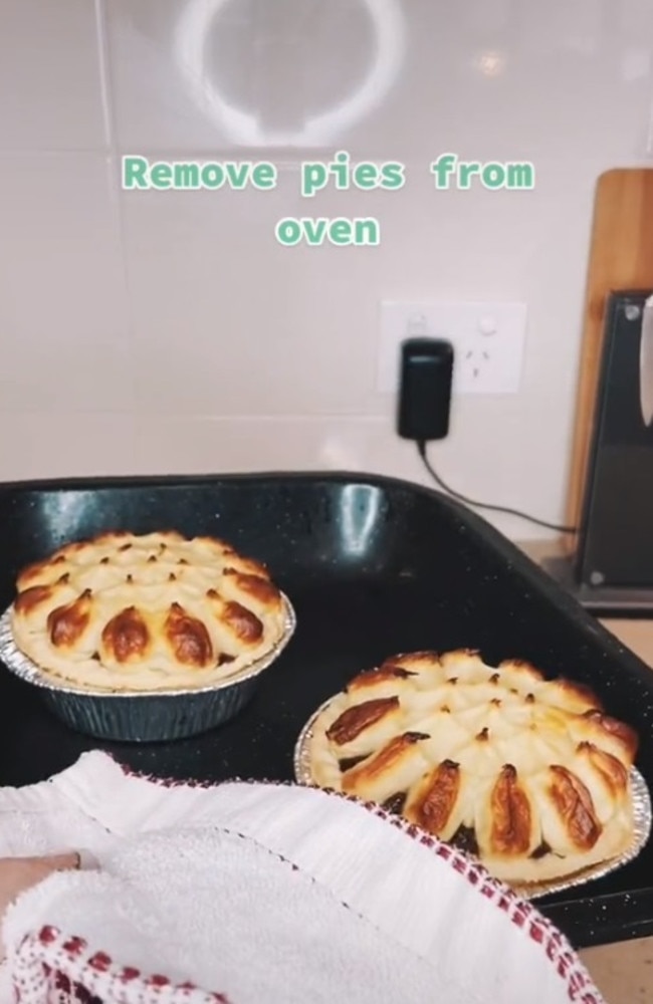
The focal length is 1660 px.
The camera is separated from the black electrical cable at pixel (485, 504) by four feet.
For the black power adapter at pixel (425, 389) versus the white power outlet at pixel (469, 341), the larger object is the white power outlet.
